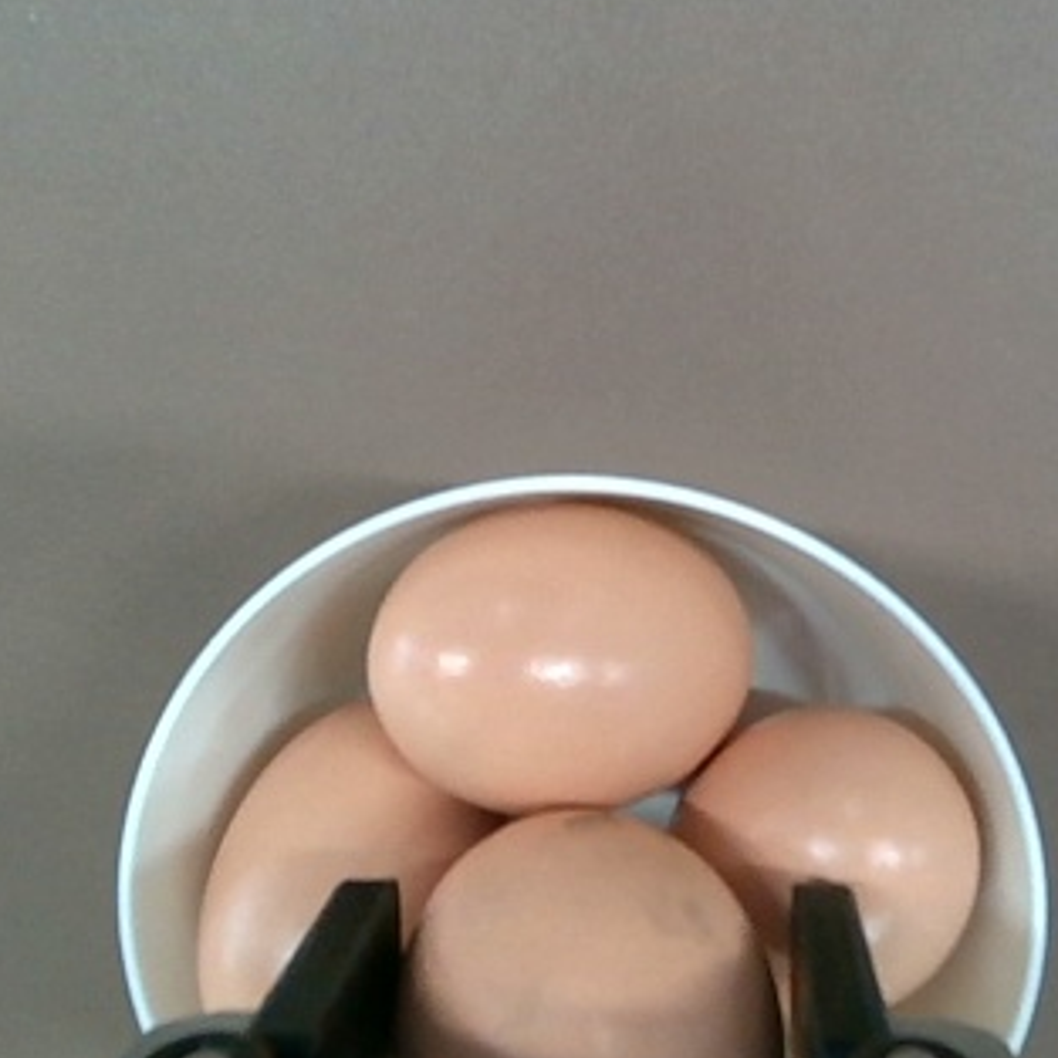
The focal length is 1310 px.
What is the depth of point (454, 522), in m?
0.17
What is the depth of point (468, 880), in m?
0.15
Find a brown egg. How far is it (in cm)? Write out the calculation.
Pixel: (589, 1022)
Edges: (400, 1044), (779, 1044)
Size in pixels = 779 - 400 = 379 px
Physical size ≈ 4.2 cm
Depth = focal length · physical size / size in pixels = 1310 · 4.2 / 379 = 14.5 cm
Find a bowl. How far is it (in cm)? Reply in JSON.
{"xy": [836, 633], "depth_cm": 19.4}
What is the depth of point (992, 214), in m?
0.20
